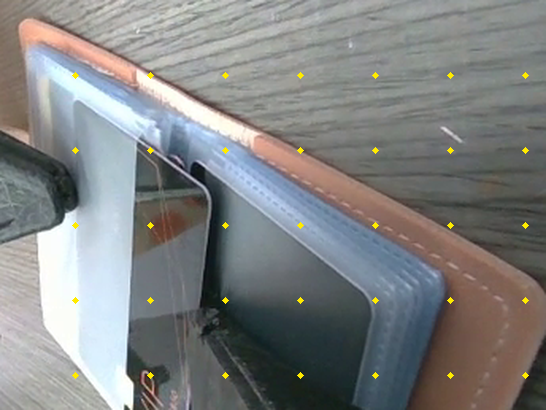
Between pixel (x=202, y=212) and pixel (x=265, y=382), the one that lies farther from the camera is pixel (x=202, y=212).
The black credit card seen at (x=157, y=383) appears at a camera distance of 16cm.
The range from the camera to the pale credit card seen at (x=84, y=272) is 18cm.
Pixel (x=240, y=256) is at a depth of 13cm.
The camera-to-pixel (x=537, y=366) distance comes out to 10cm.
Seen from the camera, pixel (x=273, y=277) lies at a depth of 12cm.
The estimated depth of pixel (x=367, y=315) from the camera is 11cm.
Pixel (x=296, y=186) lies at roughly 12cm from the camera.
